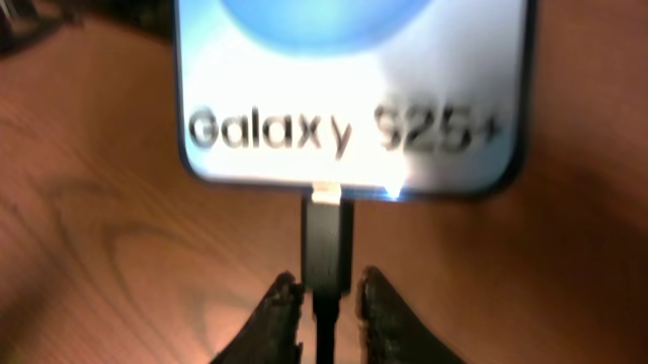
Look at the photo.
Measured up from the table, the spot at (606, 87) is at 0 cm.
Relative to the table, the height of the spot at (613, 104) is 0 cm.
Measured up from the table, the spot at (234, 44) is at 22 cm.
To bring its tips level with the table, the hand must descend 17 cm.
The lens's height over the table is 27 cm.
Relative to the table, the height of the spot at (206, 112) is 21 cm.
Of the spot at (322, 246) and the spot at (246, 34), the spot at (322, 246) is lower.
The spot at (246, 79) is 21 cm above the table.
